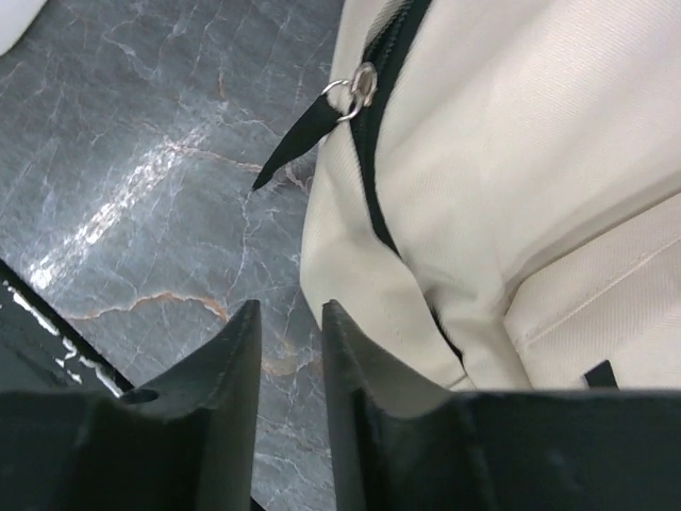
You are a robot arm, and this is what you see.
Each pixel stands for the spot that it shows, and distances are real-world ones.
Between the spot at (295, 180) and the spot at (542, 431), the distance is 17 cm.
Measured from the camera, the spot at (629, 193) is 21 cm away.
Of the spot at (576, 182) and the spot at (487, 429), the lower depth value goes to the spot at (487, 429).
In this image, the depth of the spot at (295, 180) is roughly 19 cm.
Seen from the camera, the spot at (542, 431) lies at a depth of 3 cm.
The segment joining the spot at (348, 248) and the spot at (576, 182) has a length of 10 cm.
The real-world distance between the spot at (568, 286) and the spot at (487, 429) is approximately 17 cm.
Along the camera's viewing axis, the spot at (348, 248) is 18 cm out.
